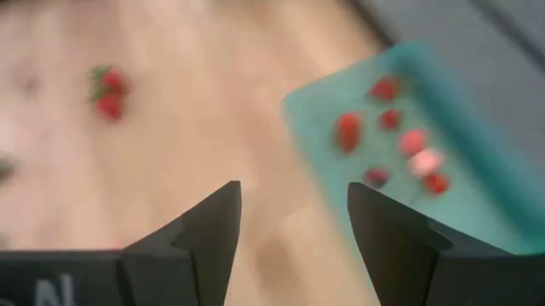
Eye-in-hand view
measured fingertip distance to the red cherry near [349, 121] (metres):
0.227
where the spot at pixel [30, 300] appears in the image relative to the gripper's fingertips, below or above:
below
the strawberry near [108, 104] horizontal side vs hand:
left
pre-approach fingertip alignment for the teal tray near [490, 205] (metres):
right by 0.244 / down by 0.115
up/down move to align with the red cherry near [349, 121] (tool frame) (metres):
down by 0.024
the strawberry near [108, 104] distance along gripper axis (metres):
0.272
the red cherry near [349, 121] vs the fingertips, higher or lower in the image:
higher
